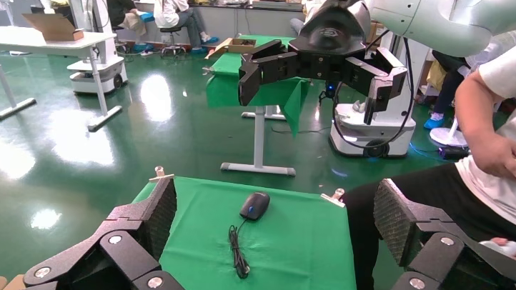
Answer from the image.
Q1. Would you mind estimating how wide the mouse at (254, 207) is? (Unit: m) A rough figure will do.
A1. 0.06

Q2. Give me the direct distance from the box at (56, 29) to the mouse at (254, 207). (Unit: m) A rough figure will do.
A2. 2.24

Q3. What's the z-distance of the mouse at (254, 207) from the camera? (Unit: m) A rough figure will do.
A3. 0.75

